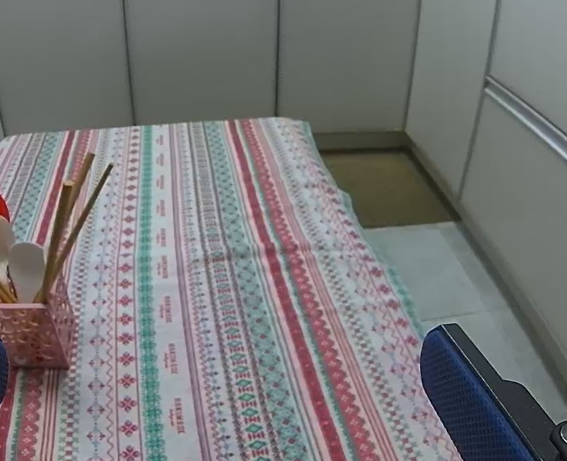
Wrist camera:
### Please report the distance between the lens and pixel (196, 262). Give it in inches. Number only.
24.9

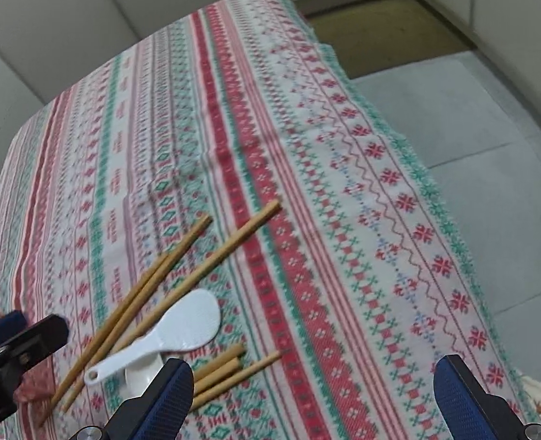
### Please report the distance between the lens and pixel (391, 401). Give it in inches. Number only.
8.0

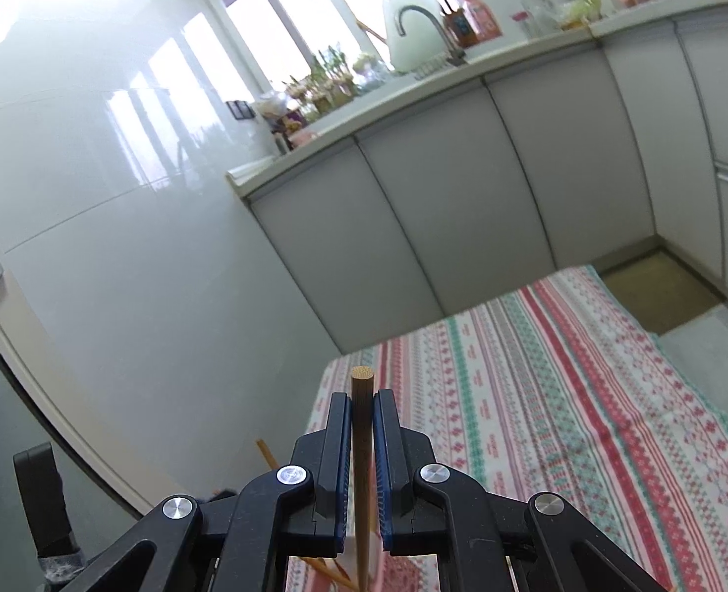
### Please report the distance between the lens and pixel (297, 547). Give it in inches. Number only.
2.1

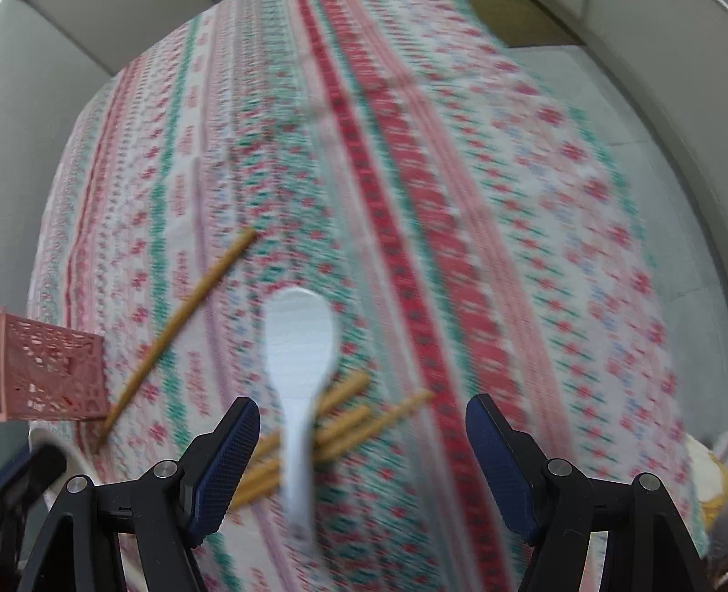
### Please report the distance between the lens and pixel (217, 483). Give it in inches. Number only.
2.3

